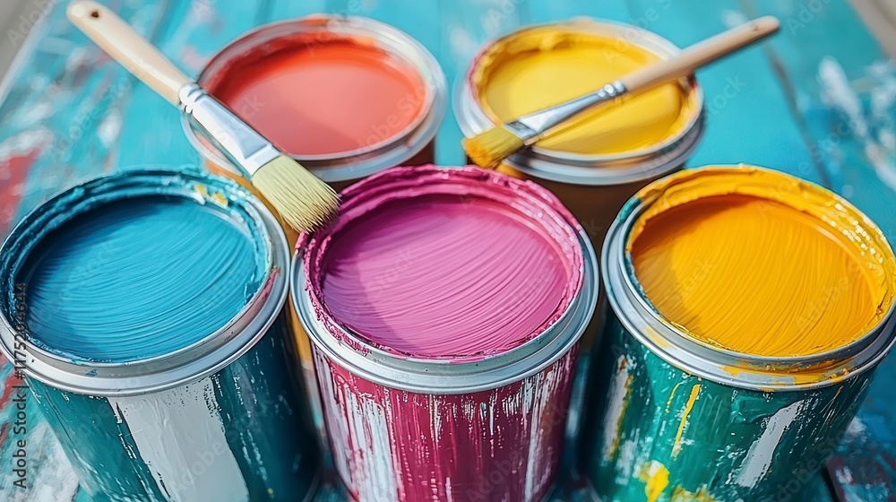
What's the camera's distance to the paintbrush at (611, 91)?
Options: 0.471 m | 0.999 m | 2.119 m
0.471 m

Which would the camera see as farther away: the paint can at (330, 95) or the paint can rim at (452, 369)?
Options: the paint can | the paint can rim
the paint can

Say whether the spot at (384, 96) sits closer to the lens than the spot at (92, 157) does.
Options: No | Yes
Yes

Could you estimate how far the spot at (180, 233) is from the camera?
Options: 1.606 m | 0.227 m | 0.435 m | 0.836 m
0.435 m

